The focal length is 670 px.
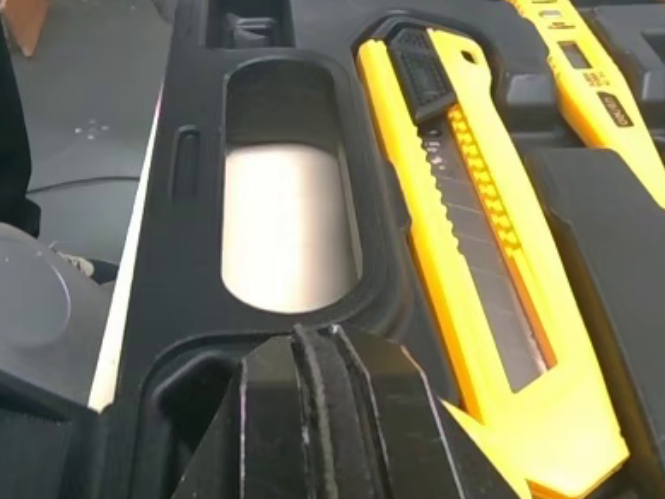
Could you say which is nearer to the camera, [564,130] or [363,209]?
[363,209]

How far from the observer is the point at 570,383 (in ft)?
0.383

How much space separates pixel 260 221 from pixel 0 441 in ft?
0.322

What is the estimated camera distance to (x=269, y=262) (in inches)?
6.37

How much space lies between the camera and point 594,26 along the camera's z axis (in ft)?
0.693

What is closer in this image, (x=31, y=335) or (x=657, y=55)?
(x=657, y=55)

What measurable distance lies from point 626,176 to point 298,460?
12.3cm

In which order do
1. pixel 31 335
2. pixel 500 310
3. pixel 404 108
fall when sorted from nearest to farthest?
pixel 500 310, pixel 404 108, pixel 31 335

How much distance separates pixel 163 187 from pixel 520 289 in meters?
0.074

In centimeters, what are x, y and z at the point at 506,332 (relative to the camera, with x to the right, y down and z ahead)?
(3.2, 1.6, 12.7)

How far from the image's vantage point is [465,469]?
0.218 feet

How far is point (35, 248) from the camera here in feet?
1.072

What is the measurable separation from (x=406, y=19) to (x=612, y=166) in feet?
0.261

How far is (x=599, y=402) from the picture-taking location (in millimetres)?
115

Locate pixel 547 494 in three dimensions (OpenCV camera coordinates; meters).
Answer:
(0.034, 0.039, 0.106)

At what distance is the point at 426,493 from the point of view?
6.2cm

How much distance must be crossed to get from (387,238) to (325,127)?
65 mm

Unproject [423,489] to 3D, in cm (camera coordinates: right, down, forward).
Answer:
(0.8, 2.2, 6.2)

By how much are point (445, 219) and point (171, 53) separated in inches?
3.34

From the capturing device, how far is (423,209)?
0.483 ft

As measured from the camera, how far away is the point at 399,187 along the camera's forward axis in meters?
0.152

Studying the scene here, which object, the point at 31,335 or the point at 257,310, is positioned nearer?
the point at 257,310

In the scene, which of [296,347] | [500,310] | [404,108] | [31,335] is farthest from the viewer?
[31,335]
